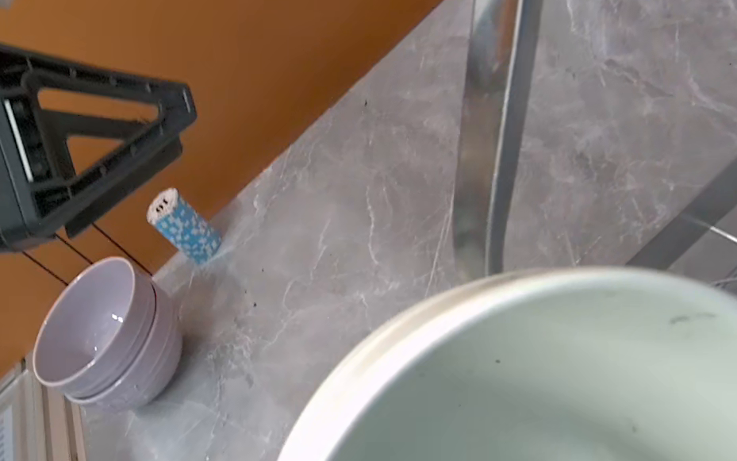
Compute the depth of the point at (347, 332) in camera coordinates. About 0.399 meters.
Please report the distance between the lens and the blue patterned cylinder seen at (189, 222). That's 0.496 meters.
What distance separates the point at (347, 332) from the point at (9, 316)? Approximately 0.412 meters.
